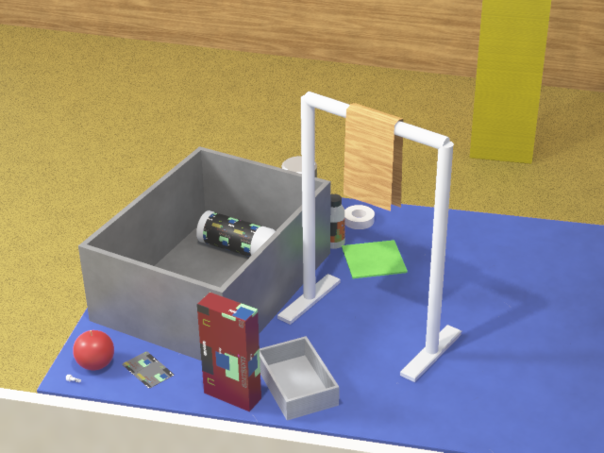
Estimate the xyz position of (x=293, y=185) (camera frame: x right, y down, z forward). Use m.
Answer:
(-0.016, -0.081, 2.180)

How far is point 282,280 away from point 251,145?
2086mm

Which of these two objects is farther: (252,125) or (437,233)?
(252,125)

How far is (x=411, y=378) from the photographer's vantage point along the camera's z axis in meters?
1.912

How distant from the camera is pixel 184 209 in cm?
225.4

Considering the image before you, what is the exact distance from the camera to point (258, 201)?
2247 millimetres

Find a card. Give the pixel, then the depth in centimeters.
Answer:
[147,369], 194.9 centimeters

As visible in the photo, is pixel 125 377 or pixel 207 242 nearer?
pixel 125 377

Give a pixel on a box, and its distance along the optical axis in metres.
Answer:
[229, 351], 1.805 metres

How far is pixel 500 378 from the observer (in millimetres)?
1919

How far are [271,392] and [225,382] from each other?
89 millimetres

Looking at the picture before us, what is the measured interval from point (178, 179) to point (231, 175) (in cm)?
11.1

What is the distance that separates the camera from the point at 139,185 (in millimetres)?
3878

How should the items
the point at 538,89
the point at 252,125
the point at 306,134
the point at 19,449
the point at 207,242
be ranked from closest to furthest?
the point at 19,449, the point at 306,134, the point at 207,242, the point at 538,89, the point at 252,125

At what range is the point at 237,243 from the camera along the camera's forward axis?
2195 mm

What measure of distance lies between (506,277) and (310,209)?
44.4cm

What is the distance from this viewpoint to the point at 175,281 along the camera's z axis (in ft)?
6.217

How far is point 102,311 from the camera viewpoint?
2.033m

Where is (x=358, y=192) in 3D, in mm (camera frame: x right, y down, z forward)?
(95, -58, 1874)
